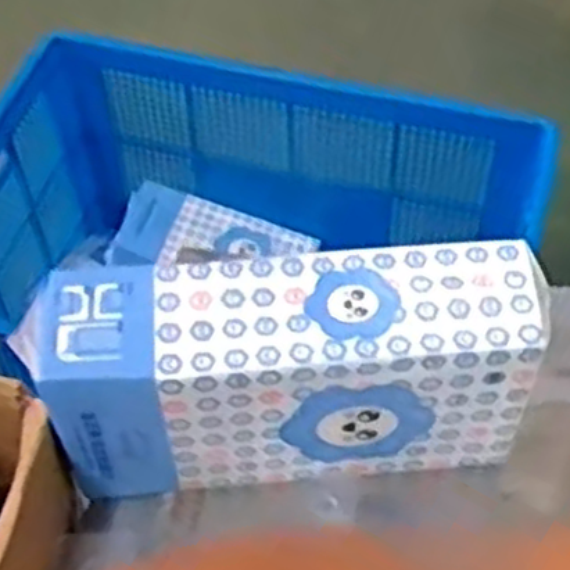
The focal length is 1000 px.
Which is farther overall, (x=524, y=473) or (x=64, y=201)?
(x=64, y=201)

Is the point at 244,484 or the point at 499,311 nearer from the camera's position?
the point at 499,311

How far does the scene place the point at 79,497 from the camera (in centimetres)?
72.9

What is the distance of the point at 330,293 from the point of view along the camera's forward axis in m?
0.66

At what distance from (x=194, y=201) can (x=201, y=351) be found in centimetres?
152.3

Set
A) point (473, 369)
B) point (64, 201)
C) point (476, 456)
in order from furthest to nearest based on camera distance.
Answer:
point (64, 201)
point (476, 456)
point (473, 369)

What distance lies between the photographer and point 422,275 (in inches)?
26.11

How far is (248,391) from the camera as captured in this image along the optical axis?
64.7cm

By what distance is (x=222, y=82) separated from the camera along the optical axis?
1951mm

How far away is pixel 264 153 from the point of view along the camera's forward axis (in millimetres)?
1985

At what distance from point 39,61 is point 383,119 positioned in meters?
0.84

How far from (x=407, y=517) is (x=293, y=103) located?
118.4cm

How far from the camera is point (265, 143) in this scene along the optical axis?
77.16 inches

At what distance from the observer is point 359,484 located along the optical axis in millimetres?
765

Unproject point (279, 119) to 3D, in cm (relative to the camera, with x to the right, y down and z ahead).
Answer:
(-1.0, -30.6, 189.2)

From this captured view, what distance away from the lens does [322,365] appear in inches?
24.65

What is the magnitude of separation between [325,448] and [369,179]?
1.19 metres

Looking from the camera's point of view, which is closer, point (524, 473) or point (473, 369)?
point (473, 369)

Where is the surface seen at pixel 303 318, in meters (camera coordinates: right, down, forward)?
(0.012, 0.022, 0.649)

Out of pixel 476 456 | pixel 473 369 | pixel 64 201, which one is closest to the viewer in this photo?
pixel 473 369

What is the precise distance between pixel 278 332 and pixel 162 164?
160.4 cm

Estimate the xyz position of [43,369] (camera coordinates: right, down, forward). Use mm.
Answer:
(-155, 54, 638)

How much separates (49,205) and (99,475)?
1562 mm
